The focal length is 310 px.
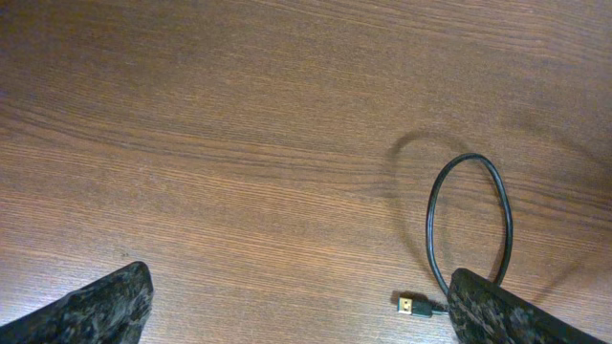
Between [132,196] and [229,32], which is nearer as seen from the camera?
[132,196]

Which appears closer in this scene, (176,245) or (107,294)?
(107,294)

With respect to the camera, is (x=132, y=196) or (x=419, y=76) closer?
(x=132, y=196)

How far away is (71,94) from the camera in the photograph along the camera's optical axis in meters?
0.295

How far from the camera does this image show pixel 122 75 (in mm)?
299

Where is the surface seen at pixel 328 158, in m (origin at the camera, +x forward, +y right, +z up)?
(0.298, 0.021, 0.014)

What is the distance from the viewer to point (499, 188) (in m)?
0.298

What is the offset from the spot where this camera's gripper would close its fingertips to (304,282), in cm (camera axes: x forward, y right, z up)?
(18.9, -0.1, -6.7)

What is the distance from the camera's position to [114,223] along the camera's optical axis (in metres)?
0.284

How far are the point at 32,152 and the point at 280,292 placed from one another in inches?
10.47

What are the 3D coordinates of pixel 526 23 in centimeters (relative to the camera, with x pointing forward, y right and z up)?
(32.2, 23.1, 15.7)

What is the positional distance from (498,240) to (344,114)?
0.628ft

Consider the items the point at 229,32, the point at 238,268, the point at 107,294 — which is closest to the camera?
the point at 107,294

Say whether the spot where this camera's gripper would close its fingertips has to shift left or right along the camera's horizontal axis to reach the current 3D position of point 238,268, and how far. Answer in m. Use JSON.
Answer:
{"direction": "left", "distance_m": 0.061}

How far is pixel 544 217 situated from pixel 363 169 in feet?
0.602

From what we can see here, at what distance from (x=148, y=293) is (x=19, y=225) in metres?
0.285

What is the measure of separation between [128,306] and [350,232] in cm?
22.9

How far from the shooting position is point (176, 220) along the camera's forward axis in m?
0.286

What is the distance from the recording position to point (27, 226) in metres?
0.280

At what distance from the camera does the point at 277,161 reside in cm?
29.6

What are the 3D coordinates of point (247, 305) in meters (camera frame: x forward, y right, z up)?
(0.280, -0.054, -0.120)

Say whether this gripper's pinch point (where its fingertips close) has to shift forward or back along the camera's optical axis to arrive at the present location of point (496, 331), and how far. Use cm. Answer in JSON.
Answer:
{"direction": "back", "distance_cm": 2.0}

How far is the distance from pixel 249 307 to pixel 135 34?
28.5cm

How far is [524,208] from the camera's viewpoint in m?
0.300

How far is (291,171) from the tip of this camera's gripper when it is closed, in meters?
0.203

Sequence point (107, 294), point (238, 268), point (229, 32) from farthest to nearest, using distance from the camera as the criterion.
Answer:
point (229, 32)
point (238, 268)
point (107, 294)

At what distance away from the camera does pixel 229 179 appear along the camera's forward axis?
0.959 feet
